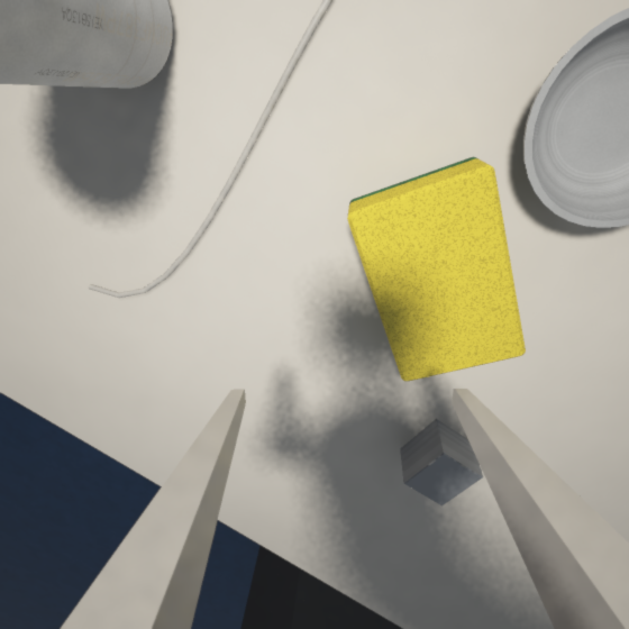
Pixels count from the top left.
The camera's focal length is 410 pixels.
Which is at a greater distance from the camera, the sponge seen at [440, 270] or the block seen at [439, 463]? The block.
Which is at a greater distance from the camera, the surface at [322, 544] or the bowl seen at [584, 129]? The surface at [322, 544].
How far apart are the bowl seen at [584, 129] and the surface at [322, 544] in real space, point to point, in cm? Approximately 34.4 centimeters.
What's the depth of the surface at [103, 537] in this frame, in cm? Approximately 206.4 centimeters.
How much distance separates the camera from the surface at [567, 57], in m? Approximately 0.151 meters.
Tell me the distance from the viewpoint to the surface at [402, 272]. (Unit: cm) Approximately 19.3 centimeters.
